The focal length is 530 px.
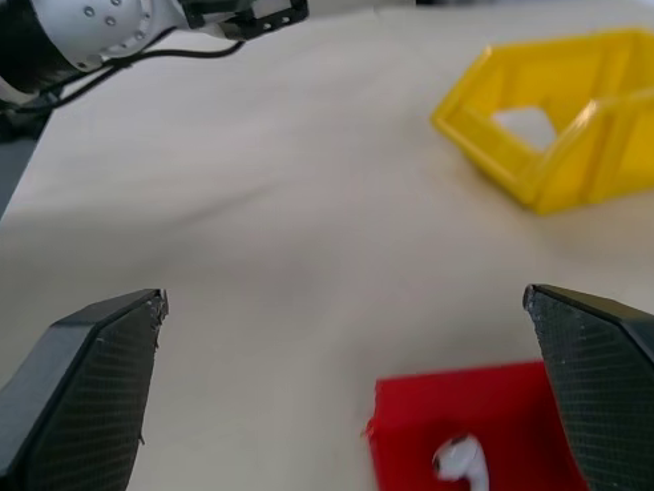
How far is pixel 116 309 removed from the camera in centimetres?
8.4

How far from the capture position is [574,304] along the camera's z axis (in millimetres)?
88

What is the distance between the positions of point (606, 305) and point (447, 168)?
13.15 inches

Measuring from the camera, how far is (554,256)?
31.4 cm

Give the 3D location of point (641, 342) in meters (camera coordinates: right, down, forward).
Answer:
(0.043, 0.013, 0.071)

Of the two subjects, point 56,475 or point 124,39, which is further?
point 124,39

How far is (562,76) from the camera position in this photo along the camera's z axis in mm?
428

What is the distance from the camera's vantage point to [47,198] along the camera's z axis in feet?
1.305

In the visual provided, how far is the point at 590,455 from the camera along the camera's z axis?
8.0 cm

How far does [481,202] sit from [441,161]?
0.211ft

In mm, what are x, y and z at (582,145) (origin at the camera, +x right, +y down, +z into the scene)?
(151, -59, 312)

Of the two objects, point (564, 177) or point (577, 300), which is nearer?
point (577, 300)

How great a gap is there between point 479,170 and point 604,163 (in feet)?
0.305

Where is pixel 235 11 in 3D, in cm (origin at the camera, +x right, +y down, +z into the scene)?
(-4.9, -12.6, 28.7)

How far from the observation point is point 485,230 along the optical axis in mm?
337

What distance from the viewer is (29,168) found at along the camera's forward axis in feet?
1.442

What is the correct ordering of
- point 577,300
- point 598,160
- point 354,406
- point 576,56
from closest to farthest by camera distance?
point 577,300
point 354,406
point 598,160
point 576,56

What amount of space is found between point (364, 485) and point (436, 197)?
0.716 feet

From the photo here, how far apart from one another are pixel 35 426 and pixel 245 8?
276 mm

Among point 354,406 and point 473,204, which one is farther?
point 473,204

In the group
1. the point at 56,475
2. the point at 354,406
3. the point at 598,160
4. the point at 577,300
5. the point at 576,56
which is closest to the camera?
the point at 56,475

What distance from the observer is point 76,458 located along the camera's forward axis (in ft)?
0.211
